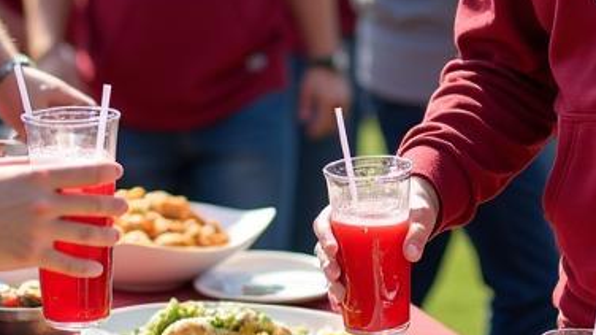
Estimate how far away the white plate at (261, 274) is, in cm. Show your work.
Endpoints: (194, 281), (327, 291)
True span ≈ 28.4 cm
Span in pixels = √((327 − 194)² + (291 − 281)²) = 133 px
Focal length ≈ 1900 px
Depth = focal length × true span ÷ span in pixels = 1900 × 28.4 ÷ 133 = 405.7 cm
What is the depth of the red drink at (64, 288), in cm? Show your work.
Endpoints: (83, 185), (78, 328)
True span ≈ 20.8 cm
Span in pixels = √((83 − 78)² + (328 − 185)²) = 143 px
Depth = focal length × true span ÷ span in pixels = 1900 × 20.8 ÷ 143 = 276.4 cm
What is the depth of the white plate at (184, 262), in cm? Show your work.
Endpoints: (125, 291), (268, 208)
True span ≈ 34.7 cm
Span in pixels = √((268 − 125)² + (291 − 208)²) = 165 px
Depth = focal length × true span ÷ span in pixels = 1900 × 34.7 ÷ 165 = 399.6 cm
